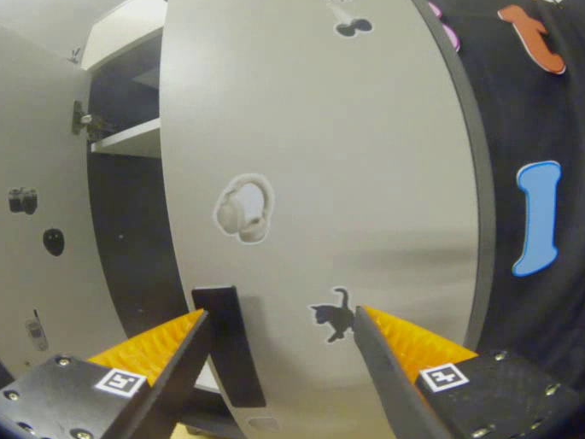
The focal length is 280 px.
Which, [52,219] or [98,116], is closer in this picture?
[52,219]

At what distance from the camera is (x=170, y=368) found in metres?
0.087

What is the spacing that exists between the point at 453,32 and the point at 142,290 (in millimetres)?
896

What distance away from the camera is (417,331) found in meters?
0.114

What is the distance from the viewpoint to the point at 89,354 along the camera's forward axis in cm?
27.4

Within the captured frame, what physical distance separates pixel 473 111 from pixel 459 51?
43.8cm

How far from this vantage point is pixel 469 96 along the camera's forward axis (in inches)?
7.02

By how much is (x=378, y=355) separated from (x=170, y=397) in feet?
0.296

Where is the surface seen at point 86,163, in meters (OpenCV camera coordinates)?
(-0.314, -0.091, 0.327)

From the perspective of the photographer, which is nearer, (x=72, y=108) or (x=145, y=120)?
(x=72, y=108)

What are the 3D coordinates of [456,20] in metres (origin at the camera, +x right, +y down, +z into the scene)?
(0.397, -0.509, 0.390)

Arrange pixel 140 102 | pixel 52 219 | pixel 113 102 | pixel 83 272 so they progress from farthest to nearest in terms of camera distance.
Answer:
1. pixel 140 102
2. pixel 113 102
3. pixel 83 272
4. pixel 52 219

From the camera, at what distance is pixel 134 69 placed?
35.1cm

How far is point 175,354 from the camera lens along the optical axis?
9.8cm

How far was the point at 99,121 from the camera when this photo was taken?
1.122 ft

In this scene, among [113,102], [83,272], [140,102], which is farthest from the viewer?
[140,102]

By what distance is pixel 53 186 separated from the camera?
266mm

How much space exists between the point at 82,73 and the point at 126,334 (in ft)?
1.634

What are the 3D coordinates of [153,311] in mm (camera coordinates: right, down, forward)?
(-266, 208, 459)

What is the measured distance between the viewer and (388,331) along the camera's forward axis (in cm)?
12.2

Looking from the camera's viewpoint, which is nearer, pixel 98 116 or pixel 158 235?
pixel 98 116

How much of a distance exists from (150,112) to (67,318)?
1.525 ft

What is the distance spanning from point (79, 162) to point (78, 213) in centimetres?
8.8
